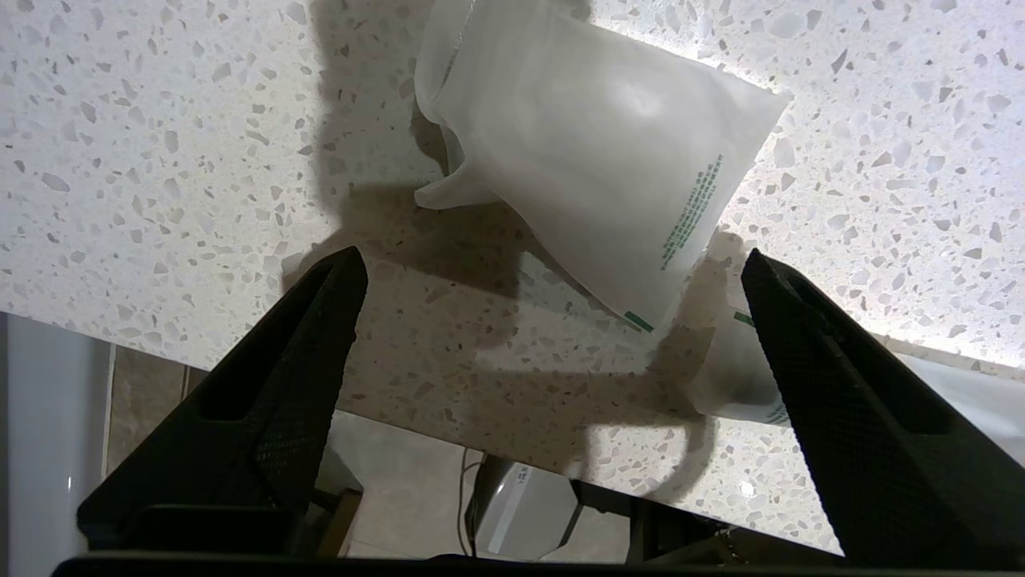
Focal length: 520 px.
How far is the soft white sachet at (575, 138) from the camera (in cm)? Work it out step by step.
True size ~ 8.2 cm
Edge pixels: (419, 55), (720, 216)
Size in the image = sqrt((720 - 419)**2 + (216 - 55)**2) = 341 px
Distance from the camera = focal length * true size / size in the image = 520 * 8.2 / 341 = 12.5 cm
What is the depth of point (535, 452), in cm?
16.8
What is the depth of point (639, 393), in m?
0.16
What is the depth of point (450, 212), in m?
0.14
